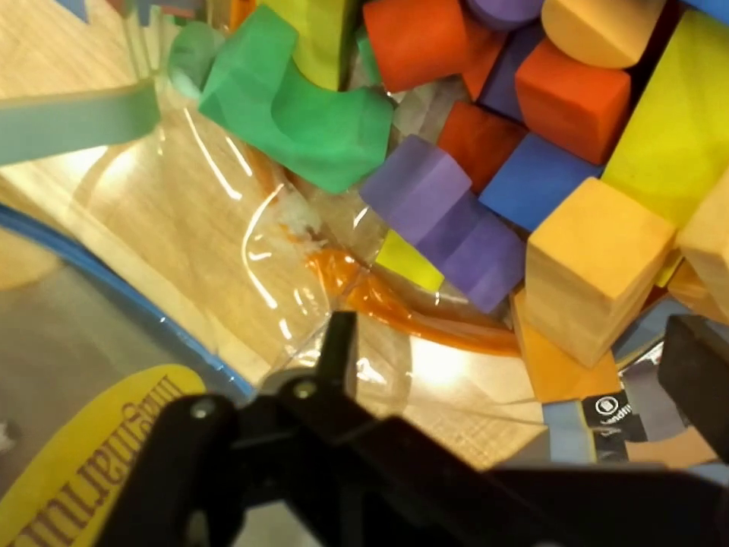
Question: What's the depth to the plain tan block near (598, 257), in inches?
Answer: 7.2 in

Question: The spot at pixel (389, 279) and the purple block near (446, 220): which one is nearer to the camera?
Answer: the purple block near (446, 220)

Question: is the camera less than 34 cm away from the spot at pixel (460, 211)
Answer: yep

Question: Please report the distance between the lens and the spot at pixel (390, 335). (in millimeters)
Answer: 318 mm

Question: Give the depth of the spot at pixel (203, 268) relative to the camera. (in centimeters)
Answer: 32.7 cm

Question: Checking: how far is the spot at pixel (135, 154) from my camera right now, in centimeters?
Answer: 31.1 cm

